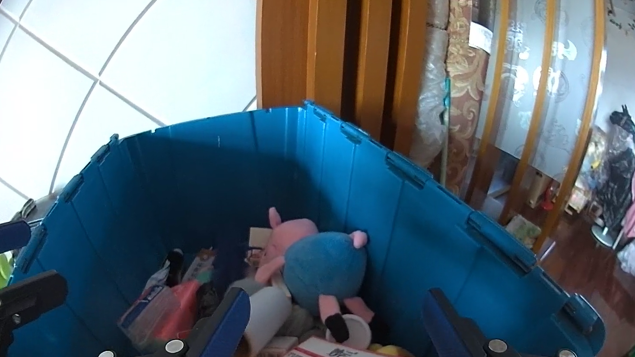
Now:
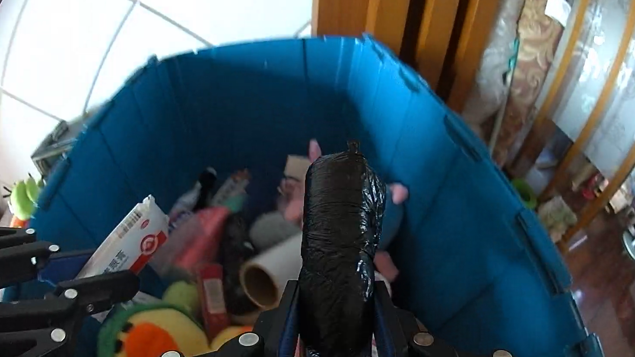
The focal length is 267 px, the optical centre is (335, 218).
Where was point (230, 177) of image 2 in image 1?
[197, 256]
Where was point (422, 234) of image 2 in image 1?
[388, 270]
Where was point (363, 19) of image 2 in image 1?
[303, 89]
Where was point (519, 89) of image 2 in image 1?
[457, 126]
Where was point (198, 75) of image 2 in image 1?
[157, 155]
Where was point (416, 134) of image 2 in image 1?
[364, 180]
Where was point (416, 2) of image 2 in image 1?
[350, 63]
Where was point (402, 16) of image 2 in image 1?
[338, 79]
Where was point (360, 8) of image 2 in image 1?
[300, 77]
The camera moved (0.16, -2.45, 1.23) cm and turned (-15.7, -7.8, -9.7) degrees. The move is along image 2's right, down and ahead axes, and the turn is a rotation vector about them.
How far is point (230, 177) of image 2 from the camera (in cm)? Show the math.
Match in image 1: (197, 256)
Lens distortion: too large to triangulate
Depth by eye ≈ 51.7 cm
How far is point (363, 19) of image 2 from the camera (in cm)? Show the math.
Match in image 1: (303, 89)
Lens distortion: too large to triangulate
Depth by eye ≈ 47.8 cm
